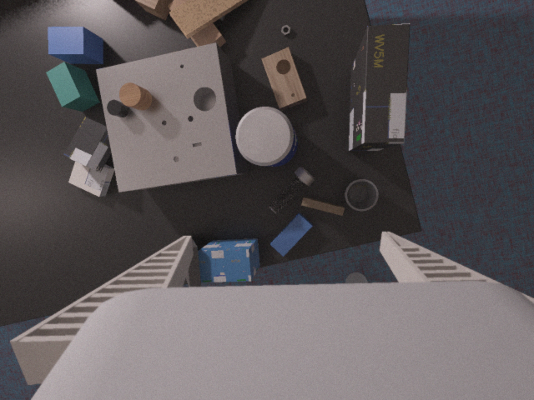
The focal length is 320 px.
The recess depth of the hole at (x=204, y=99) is 3.1 cm.
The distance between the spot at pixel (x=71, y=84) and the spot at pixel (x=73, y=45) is 5.9 cm.
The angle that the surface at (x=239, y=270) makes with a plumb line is 90 deg.
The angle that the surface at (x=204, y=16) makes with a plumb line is 74 deg.
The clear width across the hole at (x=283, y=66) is 2.2 cm.
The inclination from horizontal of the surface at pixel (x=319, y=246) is 0 deg.
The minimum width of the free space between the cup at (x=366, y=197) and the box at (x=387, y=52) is 4.2 cm.
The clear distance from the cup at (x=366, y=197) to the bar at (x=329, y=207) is 1.0 cm.
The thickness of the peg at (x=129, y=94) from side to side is 3.1 cm.
